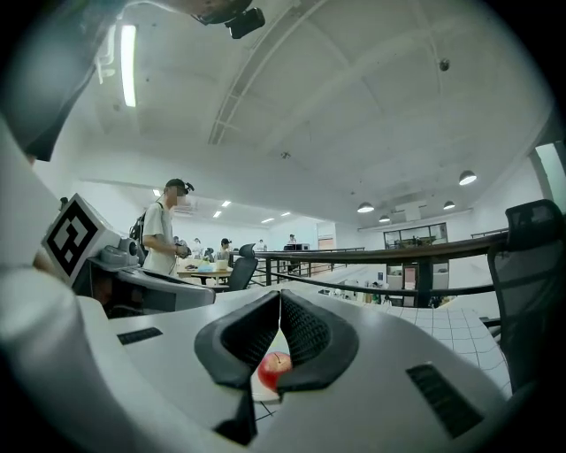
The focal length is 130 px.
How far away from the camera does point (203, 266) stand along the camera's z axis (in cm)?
162.5

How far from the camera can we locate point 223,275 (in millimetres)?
1555

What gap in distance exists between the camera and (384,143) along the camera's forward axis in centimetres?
250.6

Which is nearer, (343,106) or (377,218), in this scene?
(343,106)

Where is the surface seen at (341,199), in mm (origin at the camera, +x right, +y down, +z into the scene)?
(2360, -963, 5046)

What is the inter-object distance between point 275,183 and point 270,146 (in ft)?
3.154

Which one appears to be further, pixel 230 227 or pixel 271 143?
pixel 230 227

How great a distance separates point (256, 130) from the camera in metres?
2.515

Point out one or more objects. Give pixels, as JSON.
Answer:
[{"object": "plate", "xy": [260, 389]}, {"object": "apple", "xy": [275, 367]}]

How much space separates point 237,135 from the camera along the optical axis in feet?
8.581

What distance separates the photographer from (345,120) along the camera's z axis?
218.1cm

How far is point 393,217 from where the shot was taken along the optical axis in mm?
4826

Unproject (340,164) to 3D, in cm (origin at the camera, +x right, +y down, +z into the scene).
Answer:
(163.8, -170.3, 347.2)

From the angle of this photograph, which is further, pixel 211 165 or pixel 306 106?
pixel 211 165

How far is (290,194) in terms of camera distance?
12.349 feet

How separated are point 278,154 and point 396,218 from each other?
213.87 inches

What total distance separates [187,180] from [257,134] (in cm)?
182.1

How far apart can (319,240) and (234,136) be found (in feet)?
14.449
